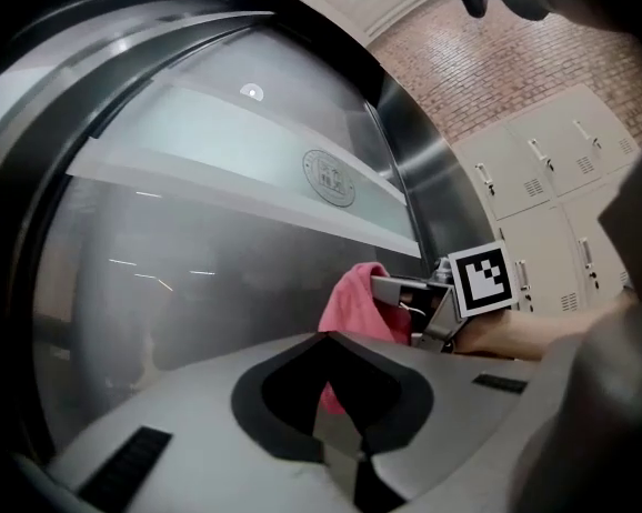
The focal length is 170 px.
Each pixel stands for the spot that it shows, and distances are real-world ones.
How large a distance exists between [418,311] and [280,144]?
30.3 cm

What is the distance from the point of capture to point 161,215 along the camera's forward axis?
112mm

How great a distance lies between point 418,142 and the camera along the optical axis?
575 mm

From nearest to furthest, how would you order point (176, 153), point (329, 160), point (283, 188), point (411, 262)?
point (176, 153) → point (283, 188) → point (329, 160) → point (411, 262)

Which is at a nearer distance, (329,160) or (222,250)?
(222,250)

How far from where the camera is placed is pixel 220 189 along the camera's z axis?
153mm

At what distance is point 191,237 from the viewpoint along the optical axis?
0.127 metres

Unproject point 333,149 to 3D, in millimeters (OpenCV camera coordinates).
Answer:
(29, -231, 323)

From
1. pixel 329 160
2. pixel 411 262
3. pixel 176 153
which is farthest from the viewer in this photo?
pixel 411 262

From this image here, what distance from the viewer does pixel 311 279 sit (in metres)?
0.202

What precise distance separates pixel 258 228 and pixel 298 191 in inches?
3.49

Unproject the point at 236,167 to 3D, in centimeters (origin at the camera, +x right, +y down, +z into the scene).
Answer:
(-10.1, -10.6, 17.1)

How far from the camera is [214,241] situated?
5.52 inches

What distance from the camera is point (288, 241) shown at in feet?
0.635

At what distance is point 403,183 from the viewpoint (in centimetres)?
55.2

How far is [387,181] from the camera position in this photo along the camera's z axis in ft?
1.527

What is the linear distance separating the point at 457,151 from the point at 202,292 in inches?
40.17

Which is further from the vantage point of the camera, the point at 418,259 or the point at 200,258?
the point at 418,259

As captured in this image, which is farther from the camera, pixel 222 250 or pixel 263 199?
pixel 263 199

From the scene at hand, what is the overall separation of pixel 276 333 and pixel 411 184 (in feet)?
2.246

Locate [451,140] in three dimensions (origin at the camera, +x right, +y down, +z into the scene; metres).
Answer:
(0.970, -0.850, 0.897)

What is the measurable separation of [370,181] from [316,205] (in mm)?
227

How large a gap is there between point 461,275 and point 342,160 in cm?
31.4
